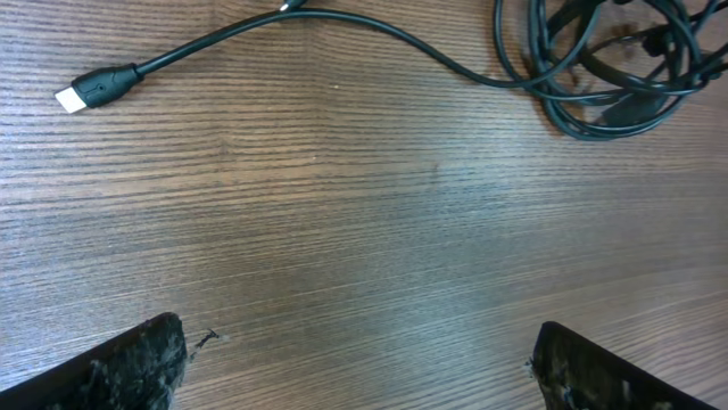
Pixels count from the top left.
Q: Estimate the camera's range to the black plug seen at (x=97, y=88). No need to be exact. Write numbers in words.
A: Twelve centimetres
Q: Between the spot at pixel (x=363, y=201) and the spot at pixel (x=473, y=249), which is at greater depth?
A: The spot at pixel (x=473, y=249)
Q: Is the spot at pixel (x=484, y=206) nearer the camera than the spot at pixel (x=372, y=16) is?
A: No
Q: distance camera the spot at pixel (x=419, y=314)
No need to be exact. Write numbers in words.
A: Twenty-one centimetres
Q: What is the direct line distance between the black plug seen at (x=97, y=88) and the spot at pixel (x=664, y=350)? No need to be exact. Write numbers in words.
A: Forty-six centimetres
Q: Is the spot at pixel (x=544, y=268) less than 20 centimetres away from where the picture was taken?
A: No
